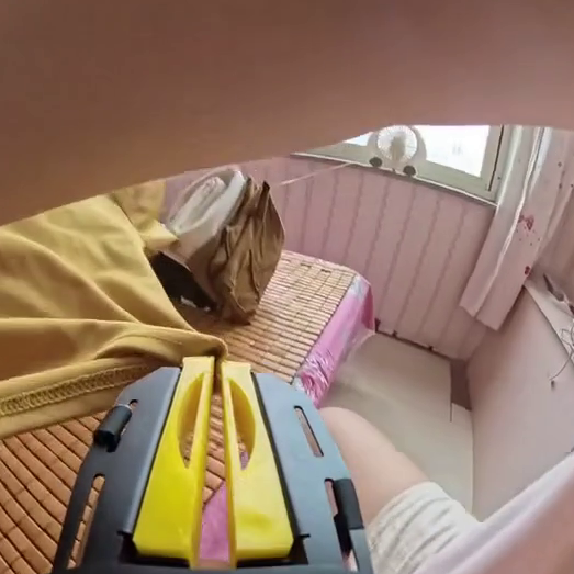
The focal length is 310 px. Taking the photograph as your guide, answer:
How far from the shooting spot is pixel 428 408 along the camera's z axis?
1668 mm

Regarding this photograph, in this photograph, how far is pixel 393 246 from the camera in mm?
1915

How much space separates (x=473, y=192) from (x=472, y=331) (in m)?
0.889

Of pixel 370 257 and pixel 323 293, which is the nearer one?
pixel 323 293

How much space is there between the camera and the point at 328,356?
87.4cm

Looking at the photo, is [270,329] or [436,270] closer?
[270,329]

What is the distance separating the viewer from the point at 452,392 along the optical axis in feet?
5.960

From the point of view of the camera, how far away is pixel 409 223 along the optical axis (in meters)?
1.822

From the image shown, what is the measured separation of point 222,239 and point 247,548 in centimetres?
78.4

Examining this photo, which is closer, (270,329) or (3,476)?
(3,476)

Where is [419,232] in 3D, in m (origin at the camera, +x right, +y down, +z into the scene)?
(0.801, -0.351, 1.819)

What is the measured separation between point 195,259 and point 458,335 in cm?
188.9

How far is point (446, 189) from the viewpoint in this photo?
1.674 metres

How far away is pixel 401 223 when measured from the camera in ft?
6.043

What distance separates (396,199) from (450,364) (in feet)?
3.920

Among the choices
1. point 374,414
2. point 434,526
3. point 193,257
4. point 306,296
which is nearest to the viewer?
point 434,526

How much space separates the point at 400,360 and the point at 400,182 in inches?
43.99

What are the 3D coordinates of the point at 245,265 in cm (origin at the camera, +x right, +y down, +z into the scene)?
(-11.6, -6.3, 87.4)

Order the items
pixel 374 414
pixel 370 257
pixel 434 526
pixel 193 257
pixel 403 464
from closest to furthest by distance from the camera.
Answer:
pixel 434 526, pixel 403 464, pixel 193 257, pixel 374 414, pixel 370 257

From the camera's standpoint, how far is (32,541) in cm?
24.1

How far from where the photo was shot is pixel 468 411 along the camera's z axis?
169.1 cm

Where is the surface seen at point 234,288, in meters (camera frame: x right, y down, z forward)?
(-0.143, 0.001, 0.842)

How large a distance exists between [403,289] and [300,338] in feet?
4.422
